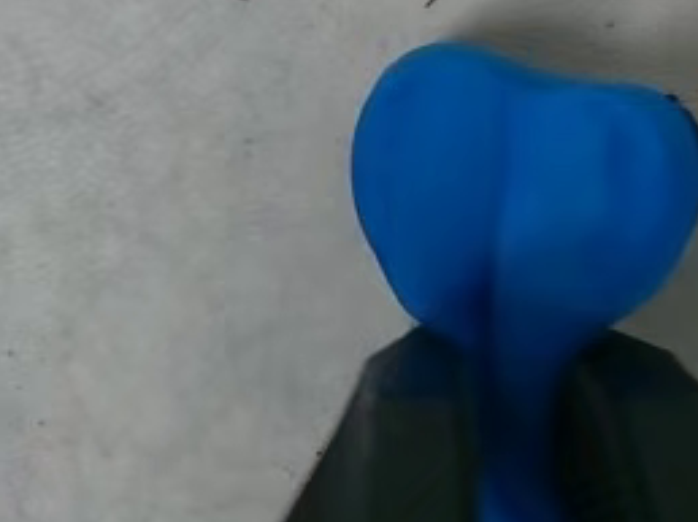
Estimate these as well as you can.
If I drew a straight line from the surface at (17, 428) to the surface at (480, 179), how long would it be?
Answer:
About 6.7 cm
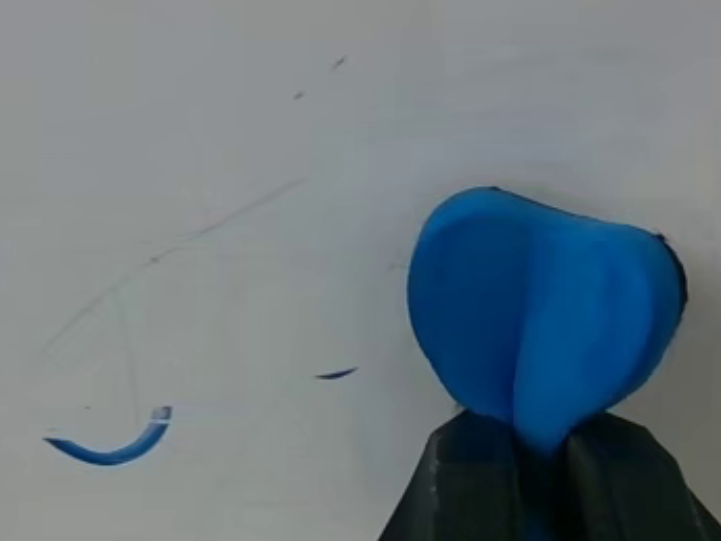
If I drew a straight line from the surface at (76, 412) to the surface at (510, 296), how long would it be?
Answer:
About 5.8 cm
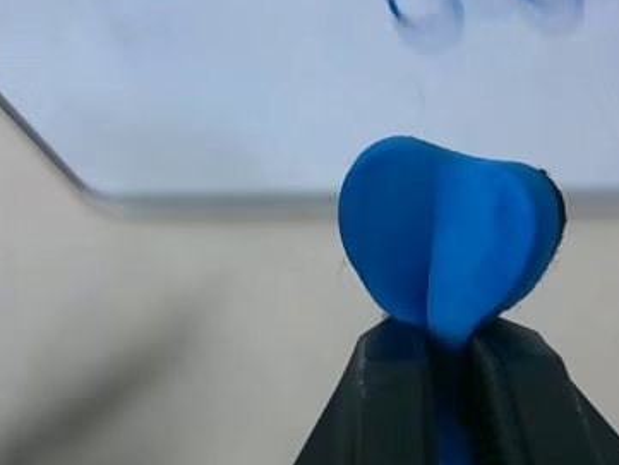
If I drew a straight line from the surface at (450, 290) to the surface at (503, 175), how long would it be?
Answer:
About 1.6 cm
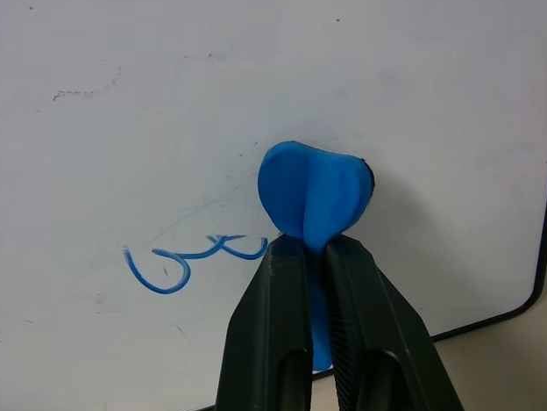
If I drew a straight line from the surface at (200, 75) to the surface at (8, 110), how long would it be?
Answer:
About 5.1 cm
